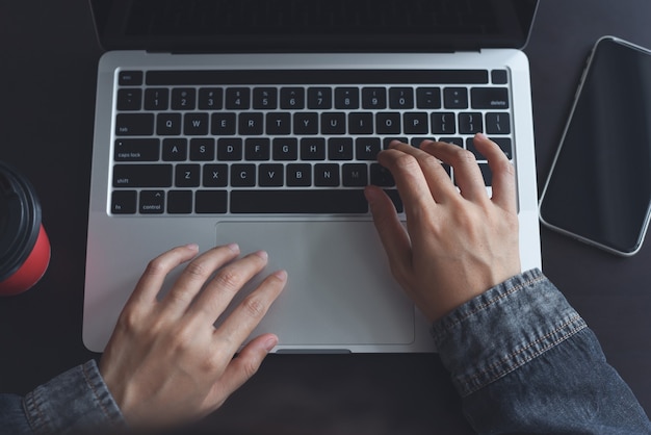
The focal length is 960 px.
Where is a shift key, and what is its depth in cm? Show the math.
Location: (142, 176)
Edges: (113, 176), (171, 175)
Span in the image = √((171 - 113)² + (176 - 175)²) = 58 px
Physical span ≈ 4.0 cm
Depth = focal length · physical span / span in the image = 960 · 4.0 / 58 = 66.2 cm
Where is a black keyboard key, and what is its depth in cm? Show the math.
Location: (298, 201)
Edges: (231, 201), (367, 202)
Span in the image = √((367 - 231)² + (202 - 201)²) = 136 px
Physical span ≈ 9.4 cm
Depth = focal length · physical span / span in the image = 960 · 9.4 / 136 = 66.4 cm
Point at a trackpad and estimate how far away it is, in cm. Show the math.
Location: (327, 282)
Edges: (225, 222), (412, 334)
Span in the image = √((412 - 225)² + (334 - 222)²) = 218 px
Physical span ≈ 14.8 cm
Depth = focal length · physical span / span in the image = 960 · 14.8 / 218 = 65.2 cm
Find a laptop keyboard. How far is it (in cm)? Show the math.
Location: (287, 135)
Edges: (115, 157), (509, 110)
Span in the image = √((509 - 115)² + (157 - 110)²) = 397 px
Physical span ≈ 27.7 cm
Depth = focal length · physical span / span in the image = 960 · 27.7 / 397 = 67.0 cm
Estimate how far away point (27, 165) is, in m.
0.692
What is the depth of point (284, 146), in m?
0.668
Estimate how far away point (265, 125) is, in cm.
67.1
